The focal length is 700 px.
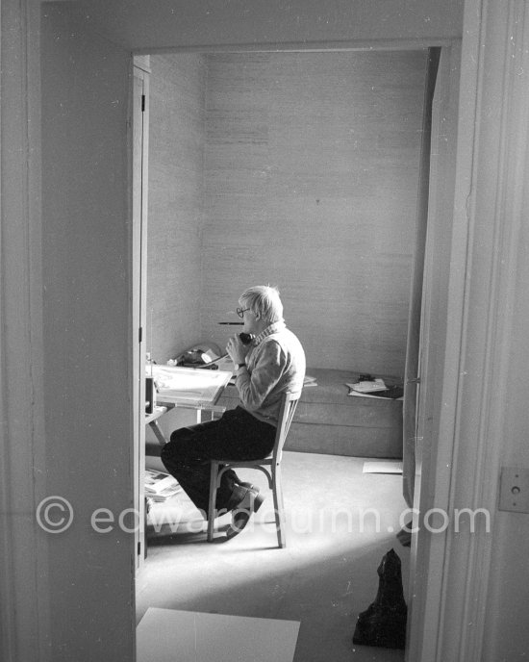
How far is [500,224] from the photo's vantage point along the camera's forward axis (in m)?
1.16

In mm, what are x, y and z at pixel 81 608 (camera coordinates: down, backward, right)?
(673, -1706, -444)

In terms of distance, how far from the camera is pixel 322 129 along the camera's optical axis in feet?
16.0

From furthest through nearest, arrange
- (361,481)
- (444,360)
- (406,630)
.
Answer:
(361,481) > (406,630) > (444,360)

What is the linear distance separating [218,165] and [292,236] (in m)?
0.71

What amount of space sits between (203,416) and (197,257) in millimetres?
1142

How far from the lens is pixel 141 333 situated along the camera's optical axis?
254 cm

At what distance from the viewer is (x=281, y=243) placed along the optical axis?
16.2ft

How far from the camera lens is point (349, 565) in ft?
9.82

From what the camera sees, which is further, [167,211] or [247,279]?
[247,279]

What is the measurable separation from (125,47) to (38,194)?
56 cm

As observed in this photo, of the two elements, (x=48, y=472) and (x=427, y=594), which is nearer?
(x=427, y=594)

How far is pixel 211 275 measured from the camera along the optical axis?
4.89 metres

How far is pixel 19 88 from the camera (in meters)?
1.33

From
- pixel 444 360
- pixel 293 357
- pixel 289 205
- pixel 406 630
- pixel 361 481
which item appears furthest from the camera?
pixel 289 205

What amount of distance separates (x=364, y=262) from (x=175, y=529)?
8.16 feet

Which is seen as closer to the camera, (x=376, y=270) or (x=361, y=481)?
(x=361, y=481)

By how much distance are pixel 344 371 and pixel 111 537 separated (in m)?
3.25

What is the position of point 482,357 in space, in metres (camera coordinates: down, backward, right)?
(0.05, -1.20, 0.37)

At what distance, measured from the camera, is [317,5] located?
58.9 inches

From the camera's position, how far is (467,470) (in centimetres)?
123

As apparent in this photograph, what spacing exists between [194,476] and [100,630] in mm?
1374

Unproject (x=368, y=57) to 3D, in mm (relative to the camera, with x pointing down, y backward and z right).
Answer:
(-1871, -4809, 714)
